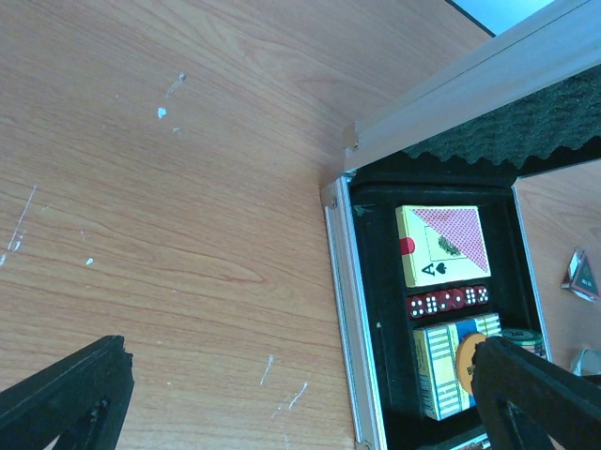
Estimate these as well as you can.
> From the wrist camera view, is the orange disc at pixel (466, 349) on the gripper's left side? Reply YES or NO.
NO
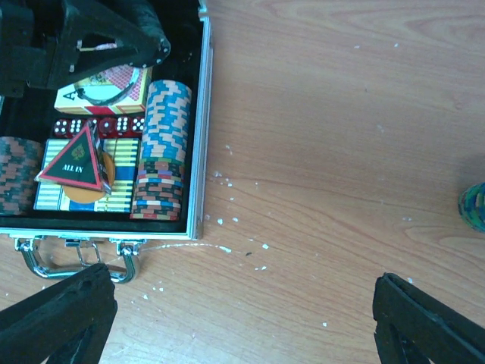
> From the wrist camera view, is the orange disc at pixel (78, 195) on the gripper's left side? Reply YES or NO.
YES
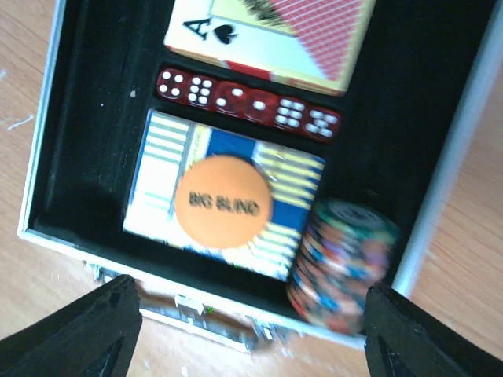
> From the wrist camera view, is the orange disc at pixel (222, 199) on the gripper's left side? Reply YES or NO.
YES
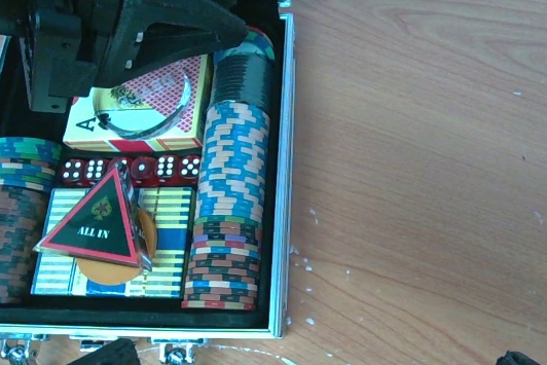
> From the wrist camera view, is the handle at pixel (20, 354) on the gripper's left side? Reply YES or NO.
YES
